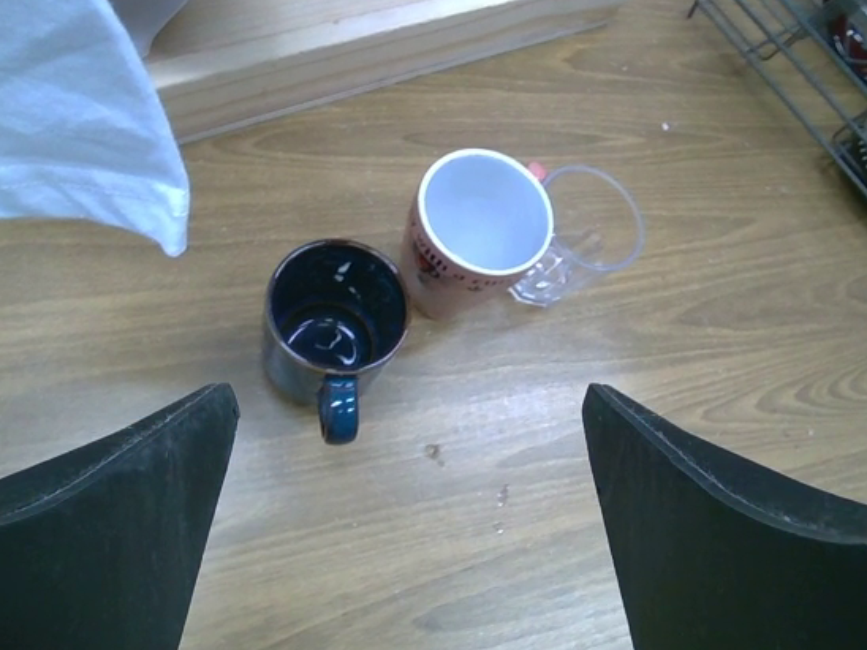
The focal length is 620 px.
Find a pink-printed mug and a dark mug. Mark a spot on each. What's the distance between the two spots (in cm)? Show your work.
Pink-printed mug: pixel (481, 212), depth ≈ 32.8 cm
Dark mug: pixel (337, 306), depth ≈ 33.0 cm
Gap in the image plane ≈ 9.1 cm
Depth gap = 33.0 - 32.8 = 0.2 cm
Straight-line distance = sqrt(gap in the image plane^2 + depth gap^2) = sqrt(9.1^2 + 0.2^2) = 9.1 cm
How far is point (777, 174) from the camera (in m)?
0.490
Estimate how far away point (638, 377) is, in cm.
39.0
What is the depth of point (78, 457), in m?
0.098
